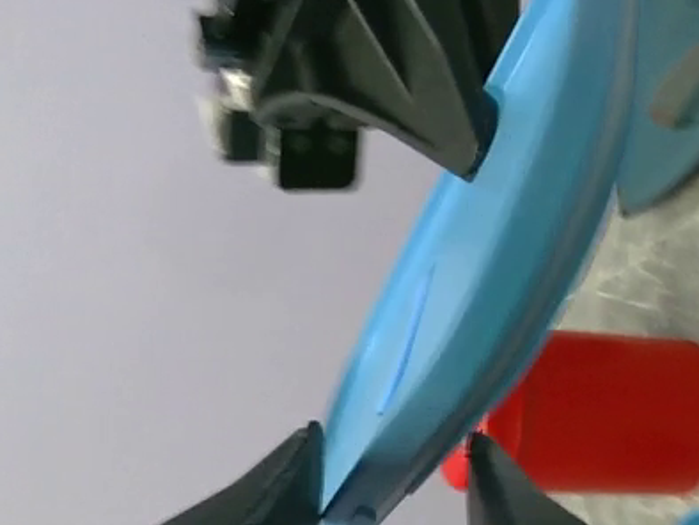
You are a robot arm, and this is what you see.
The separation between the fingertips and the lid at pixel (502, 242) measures 0.068 meters.
